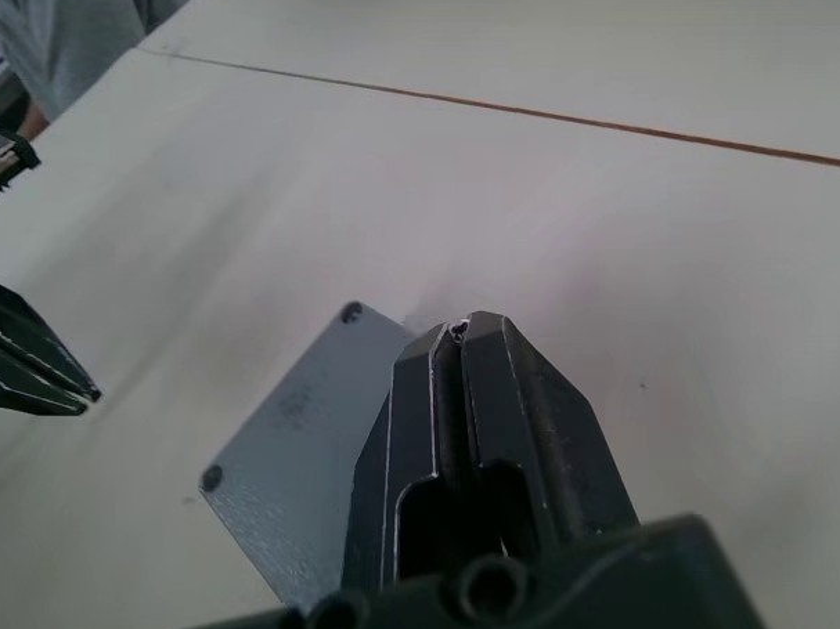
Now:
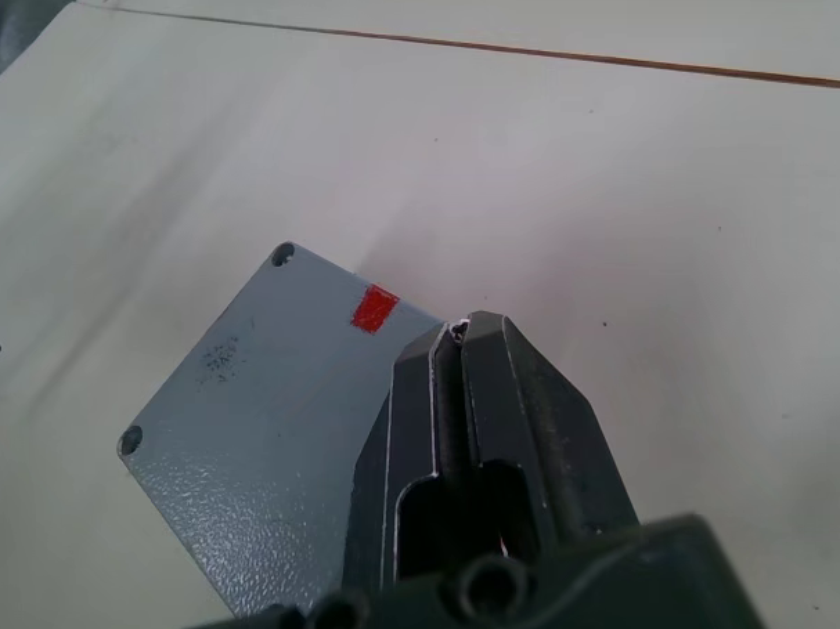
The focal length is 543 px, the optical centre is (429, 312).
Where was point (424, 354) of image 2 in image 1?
on the gripper
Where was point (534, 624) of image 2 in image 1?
on the gripper
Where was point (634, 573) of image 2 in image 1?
on the gripper
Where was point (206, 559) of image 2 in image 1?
hidden
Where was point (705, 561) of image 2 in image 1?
on the gripper
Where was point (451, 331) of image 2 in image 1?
on the gripper
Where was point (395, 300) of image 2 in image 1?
hidden
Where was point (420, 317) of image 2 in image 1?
hidden
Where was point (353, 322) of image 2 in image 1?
hidden
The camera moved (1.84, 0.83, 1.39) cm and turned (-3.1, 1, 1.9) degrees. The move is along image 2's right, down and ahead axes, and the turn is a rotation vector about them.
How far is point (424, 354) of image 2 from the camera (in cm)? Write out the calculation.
In image 1: it moves with the camera, so can't triangulate
Depth ≈ 8.8 cm
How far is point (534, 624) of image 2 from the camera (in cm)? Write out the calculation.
In image 1: it moves with the camera, so can't triangulate
Depth ≈ 4.8 cm
